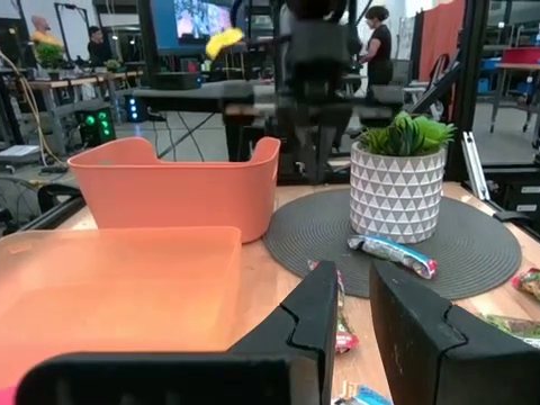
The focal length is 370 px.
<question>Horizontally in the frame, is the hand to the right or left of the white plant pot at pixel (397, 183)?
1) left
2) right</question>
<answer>1</answer>
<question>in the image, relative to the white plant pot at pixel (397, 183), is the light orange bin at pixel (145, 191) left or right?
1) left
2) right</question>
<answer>1</answer>
